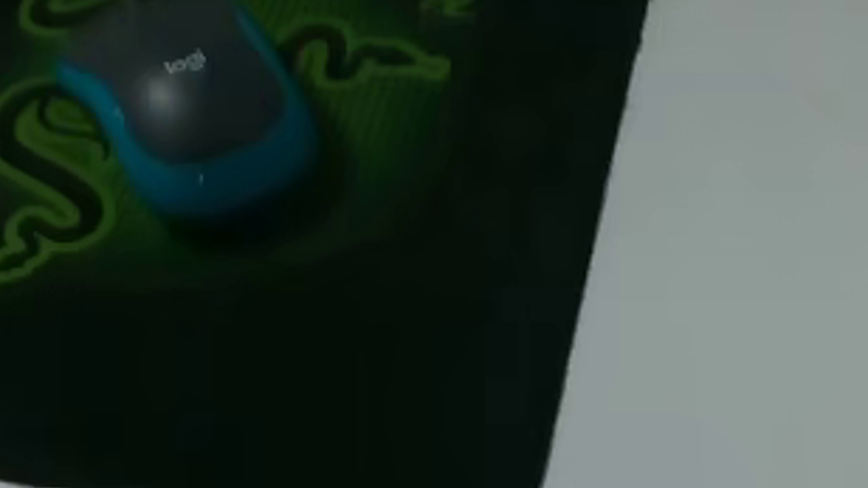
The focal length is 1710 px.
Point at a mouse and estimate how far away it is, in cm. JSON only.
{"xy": [207, 119], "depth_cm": 46.5}
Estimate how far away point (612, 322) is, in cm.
45.3
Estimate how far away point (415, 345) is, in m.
0.452
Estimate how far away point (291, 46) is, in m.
0.526
